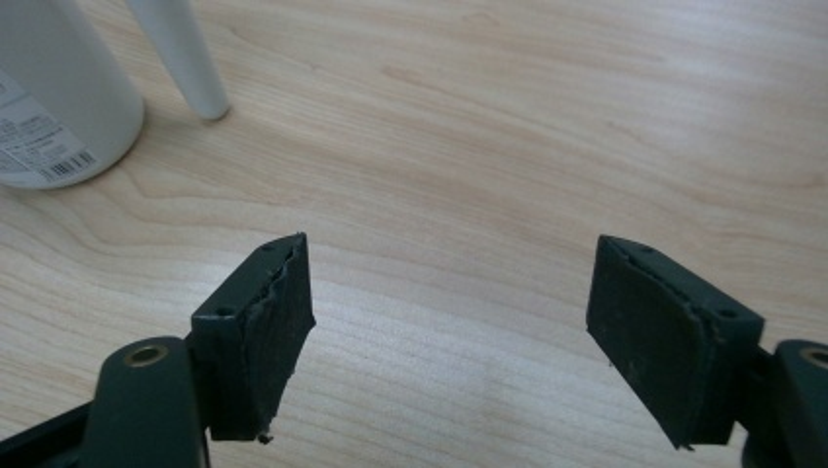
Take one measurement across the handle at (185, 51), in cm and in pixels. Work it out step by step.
Real size ≈ 1.9 cm
Edges: (165, 64), (203, 40)
Apparent size = √((203 - 165)² + (64 - 40)²) = 45 px
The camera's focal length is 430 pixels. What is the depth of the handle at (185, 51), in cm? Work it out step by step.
Distance = focal length · real size / apparent size = 430 · 1.9 / 45 = 18.2 cm
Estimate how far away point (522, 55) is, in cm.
22.8
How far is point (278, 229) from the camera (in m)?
0.177
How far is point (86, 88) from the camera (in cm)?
16.1
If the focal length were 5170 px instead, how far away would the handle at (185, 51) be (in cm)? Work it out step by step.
Distance = focal length · real size / apparent size = 5170 · 1.9 / 45 = 218.3 cm
